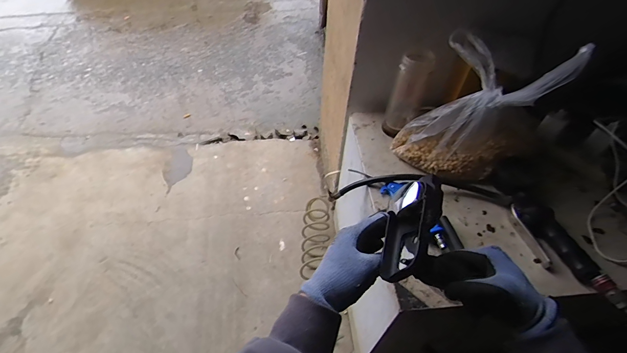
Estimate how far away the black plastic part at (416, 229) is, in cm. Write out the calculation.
Endpoints: (428, 175), (393, 282)
Physical size ~ 13.3 cm
Apparent size = sqrt((428 - 393)**2 + (282 - 175)**2) = 113 px
Focal length ~ 340 px
Depth = focal length * physical size / apparent size = 340 * 13.3 / 113 = 40.0 cm
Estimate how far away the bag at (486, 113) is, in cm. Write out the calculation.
Endpoints: (391, 150), (594, 45)
Physical size ~ 38.8 cm
Apparent size = sqrt((594 - 391)**2 + (150 - 45)**2) = 229 px
Depth = focal length * physical size / apparent size = 340 * 38.8 / 229 = 57.6 cm
